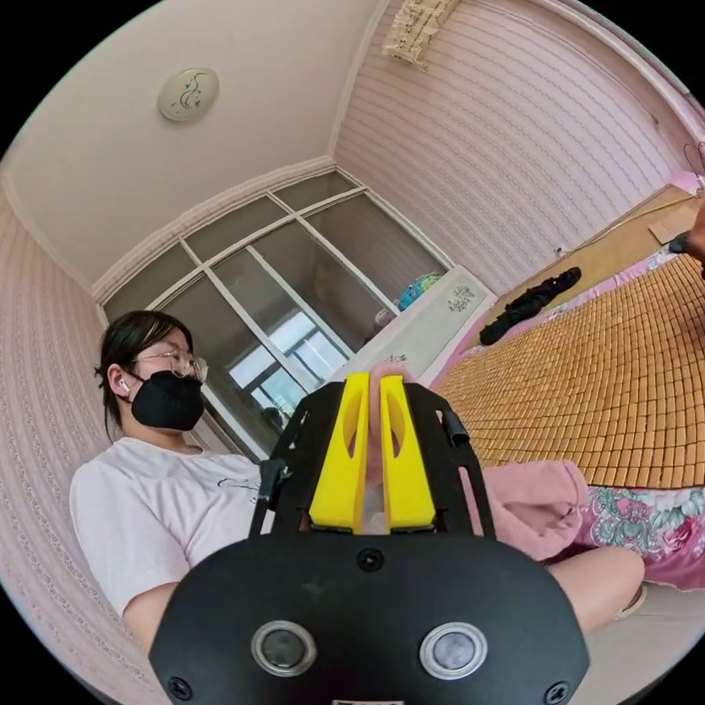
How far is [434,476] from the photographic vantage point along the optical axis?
6.3 cm

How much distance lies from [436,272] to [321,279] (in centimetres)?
120.3

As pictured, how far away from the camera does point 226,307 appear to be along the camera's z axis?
1934mm

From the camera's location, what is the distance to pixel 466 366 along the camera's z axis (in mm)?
1491

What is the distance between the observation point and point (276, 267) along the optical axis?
214.0cm

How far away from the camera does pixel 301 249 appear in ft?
7.34

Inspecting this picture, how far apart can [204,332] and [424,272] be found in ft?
7.51

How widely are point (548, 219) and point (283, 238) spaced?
7.960ft

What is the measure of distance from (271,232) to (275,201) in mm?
440

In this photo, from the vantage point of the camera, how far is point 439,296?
2.09 metres

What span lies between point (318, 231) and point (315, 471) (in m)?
2.63

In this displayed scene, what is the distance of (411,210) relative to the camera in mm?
2302

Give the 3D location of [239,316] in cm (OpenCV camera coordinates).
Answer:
(-98.8, -32.2, 194.5)

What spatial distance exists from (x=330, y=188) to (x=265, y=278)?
1.47 metres

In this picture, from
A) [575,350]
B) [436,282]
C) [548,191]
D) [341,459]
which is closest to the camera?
[341,459]

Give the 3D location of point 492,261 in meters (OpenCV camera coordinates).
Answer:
(1.357, -0.926, 1.996)

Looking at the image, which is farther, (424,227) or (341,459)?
(424,227)

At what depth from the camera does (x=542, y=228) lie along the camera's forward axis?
1444mm

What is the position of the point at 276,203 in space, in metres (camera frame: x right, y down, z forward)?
(-0.843, -1.626, 2.254)

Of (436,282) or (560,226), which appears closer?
(560,226)

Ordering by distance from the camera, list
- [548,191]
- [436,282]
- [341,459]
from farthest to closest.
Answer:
[436,282], [548,191], [341,459]

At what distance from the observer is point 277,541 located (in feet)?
0.14

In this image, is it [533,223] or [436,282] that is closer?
[533,223]
